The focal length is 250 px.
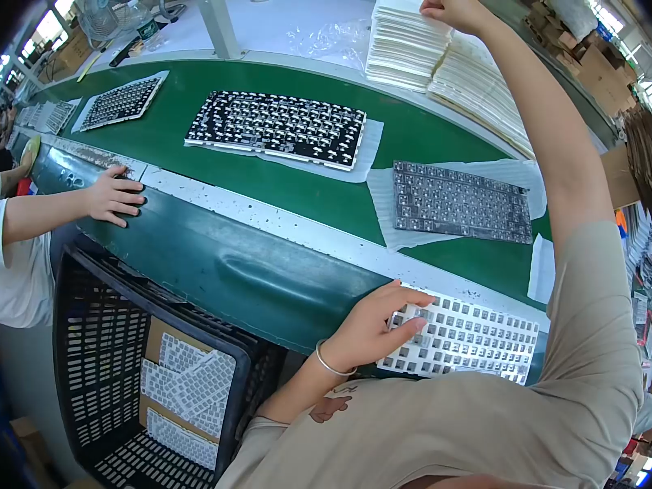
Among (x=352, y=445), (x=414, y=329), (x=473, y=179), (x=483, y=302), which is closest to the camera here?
(x=352, y=445)

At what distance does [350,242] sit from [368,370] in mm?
197

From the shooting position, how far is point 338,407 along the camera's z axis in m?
0.24

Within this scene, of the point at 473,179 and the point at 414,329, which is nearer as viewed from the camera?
the point at 414,329

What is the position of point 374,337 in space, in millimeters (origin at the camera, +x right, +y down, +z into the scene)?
(55, 107, 270)

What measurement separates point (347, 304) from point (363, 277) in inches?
1.78

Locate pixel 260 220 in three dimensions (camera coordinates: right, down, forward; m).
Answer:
(-0.099, -0.036, 0.369)

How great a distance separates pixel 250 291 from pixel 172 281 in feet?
0.47

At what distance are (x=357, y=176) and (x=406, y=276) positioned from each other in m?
0.17

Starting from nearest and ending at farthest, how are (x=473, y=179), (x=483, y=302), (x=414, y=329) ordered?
1. (x=414, y=329)
2. (x=483, y=302)
3. (x=473, y=179)

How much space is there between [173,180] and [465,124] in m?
0.57

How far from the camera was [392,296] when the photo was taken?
0.28 meters

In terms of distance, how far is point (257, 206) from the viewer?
1.221 ft

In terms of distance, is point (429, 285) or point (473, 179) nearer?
point (429, 285)

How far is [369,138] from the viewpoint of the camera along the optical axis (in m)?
0.40

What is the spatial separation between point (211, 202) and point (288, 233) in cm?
14.1

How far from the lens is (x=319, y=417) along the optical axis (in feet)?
0.76

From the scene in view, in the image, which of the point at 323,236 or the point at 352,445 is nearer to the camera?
the point at 352,445

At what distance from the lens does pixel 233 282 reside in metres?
0.36

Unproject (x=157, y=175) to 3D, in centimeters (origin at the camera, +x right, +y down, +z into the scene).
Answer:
(-32.0, -13.2, 38.2)

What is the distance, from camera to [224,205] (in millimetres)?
372

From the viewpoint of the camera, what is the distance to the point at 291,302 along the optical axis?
1.164 feet

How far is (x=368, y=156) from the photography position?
388 millimetres
